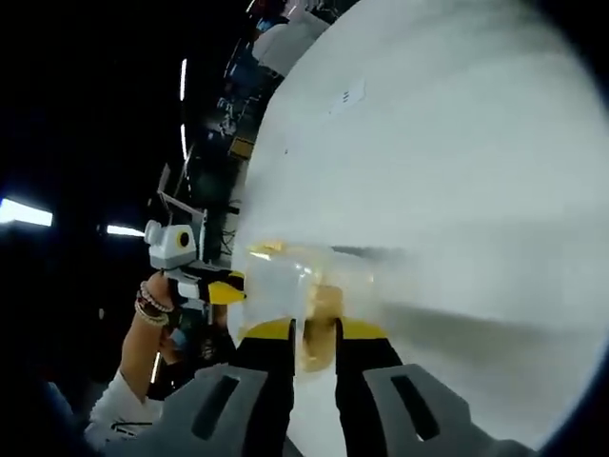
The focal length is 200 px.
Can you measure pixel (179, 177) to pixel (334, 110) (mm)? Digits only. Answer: 5802
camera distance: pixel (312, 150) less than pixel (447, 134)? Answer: No.
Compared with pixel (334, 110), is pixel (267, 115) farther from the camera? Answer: Yes.
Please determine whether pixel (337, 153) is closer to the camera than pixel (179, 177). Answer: Yes.
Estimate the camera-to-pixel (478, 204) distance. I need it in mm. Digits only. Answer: 102
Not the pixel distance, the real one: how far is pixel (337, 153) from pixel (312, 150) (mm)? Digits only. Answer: 82
